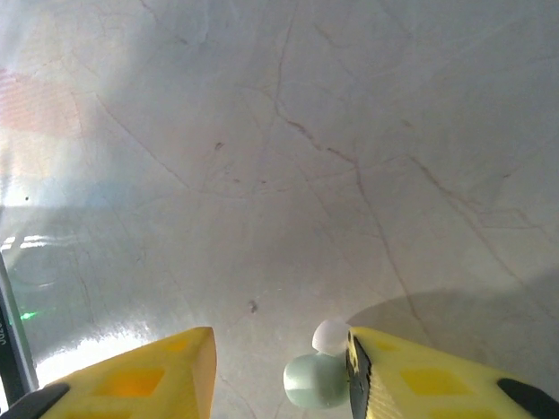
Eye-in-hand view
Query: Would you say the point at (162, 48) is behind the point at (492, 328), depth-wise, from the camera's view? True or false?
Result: true
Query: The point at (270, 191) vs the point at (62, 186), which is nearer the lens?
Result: the point at (270, 191)
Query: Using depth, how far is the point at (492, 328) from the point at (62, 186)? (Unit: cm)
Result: about 21.8 cm
